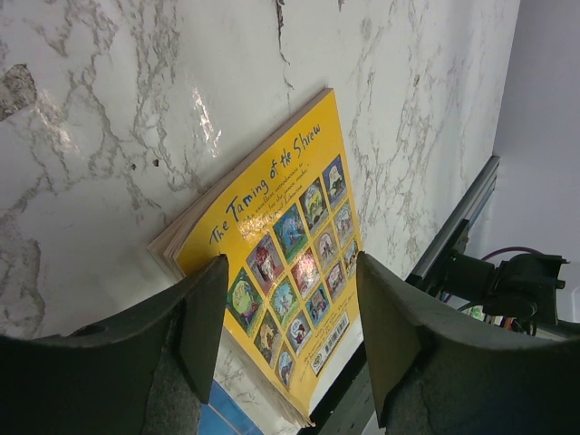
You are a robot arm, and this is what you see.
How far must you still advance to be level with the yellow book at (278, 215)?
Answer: Around 0.039 m.
